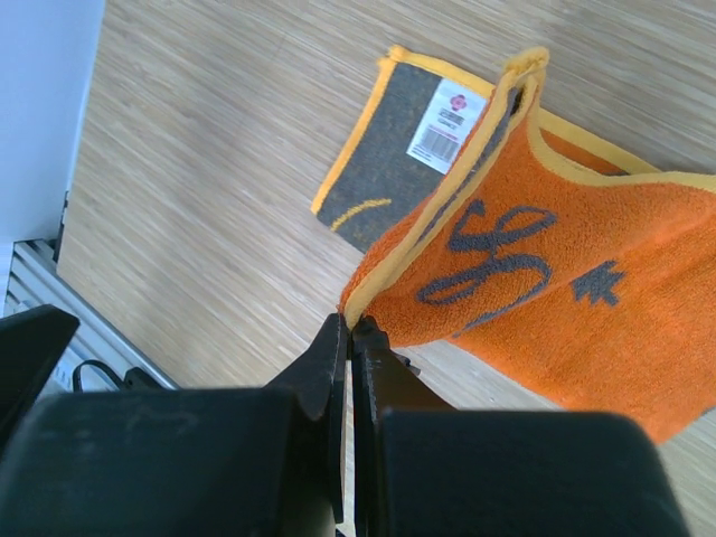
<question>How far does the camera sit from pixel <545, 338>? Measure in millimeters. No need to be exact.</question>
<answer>Estimated at 252 mm.</answer>
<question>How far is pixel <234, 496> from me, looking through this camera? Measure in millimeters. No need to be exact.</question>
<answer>Pixel <234, 496> sits about 29 mm away.</answer>
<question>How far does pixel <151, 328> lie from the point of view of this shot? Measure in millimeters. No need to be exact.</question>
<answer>About 430 mm from the camera.</answer>
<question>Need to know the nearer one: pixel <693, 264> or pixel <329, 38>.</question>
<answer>Pixel <693, 264> is the nearer one.</answer>
